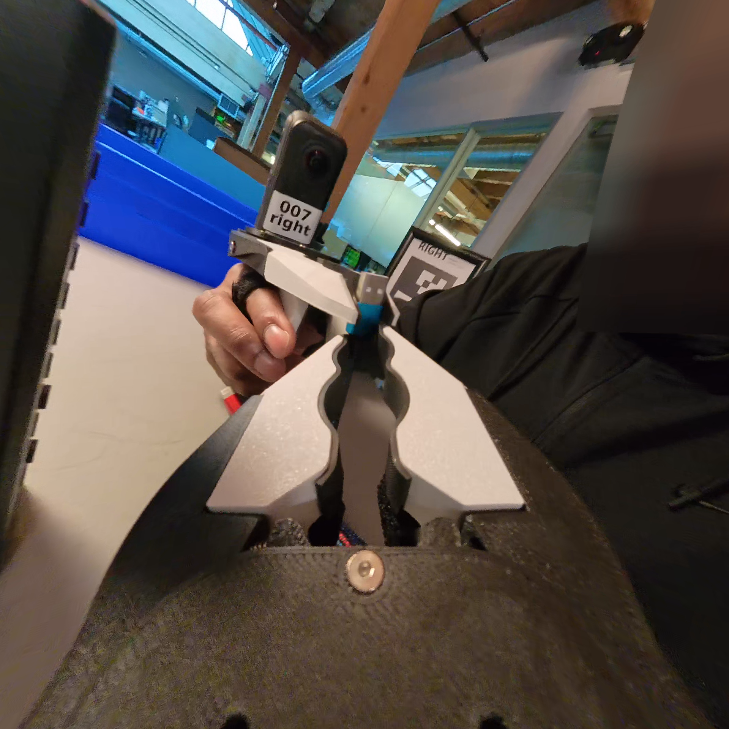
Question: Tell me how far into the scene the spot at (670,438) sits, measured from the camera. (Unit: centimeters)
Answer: 22 centimeters

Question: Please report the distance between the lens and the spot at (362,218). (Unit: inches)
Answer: 159 inches

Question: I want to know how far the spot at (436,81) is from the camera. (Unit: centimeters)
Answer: 351 centimeters

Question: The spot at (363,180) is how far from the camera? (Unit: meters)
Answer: 4.13 meters

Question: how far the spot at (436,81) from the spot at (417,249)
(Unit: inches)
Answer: 161 inches

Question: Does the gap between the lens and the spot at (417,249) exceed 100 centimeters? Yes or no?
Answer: No

